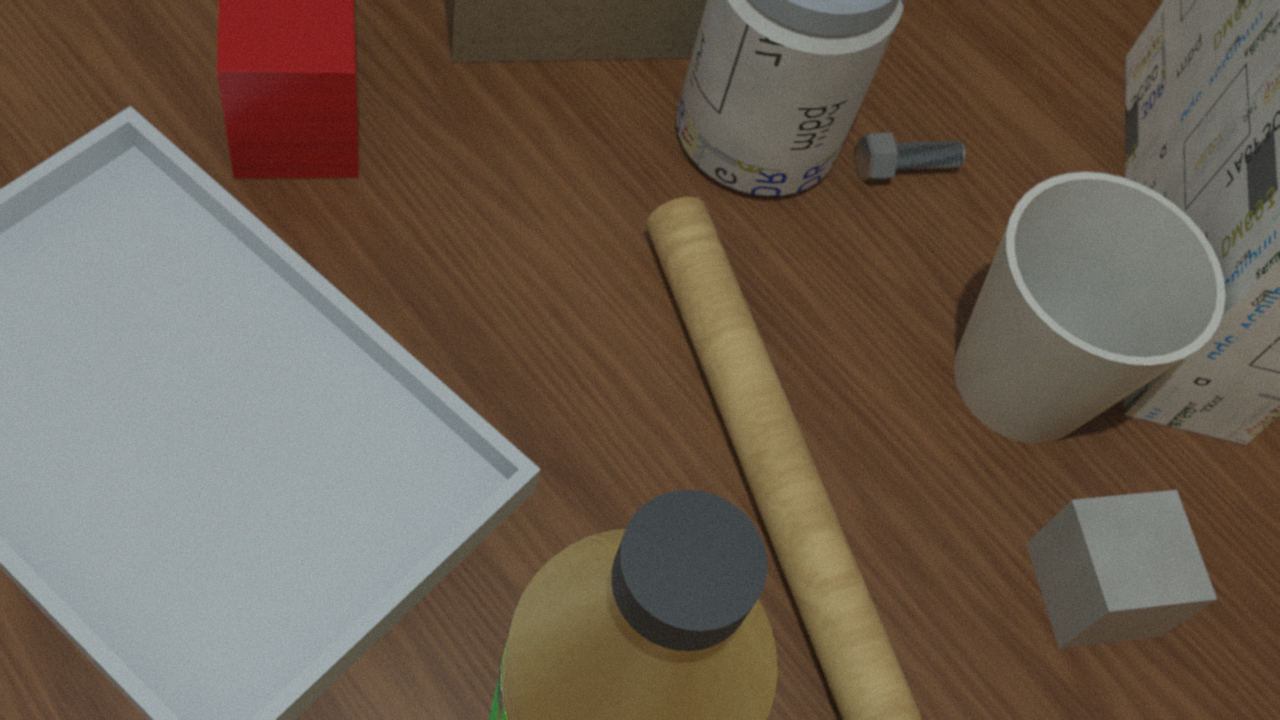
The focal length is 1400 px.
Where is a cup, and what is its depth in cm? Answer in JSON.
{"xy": [1096, 290], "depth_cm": 55.1}
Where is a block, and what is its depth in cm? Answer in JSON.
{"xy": [1119, 569], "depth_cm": 48.5}
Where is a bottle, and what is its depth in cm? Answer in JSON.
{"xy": [646, 622], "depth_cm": 27.8}
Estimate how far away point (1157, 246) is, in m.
0.522
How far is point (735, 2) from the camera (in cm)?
51.5
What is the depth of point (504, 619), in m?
0.485
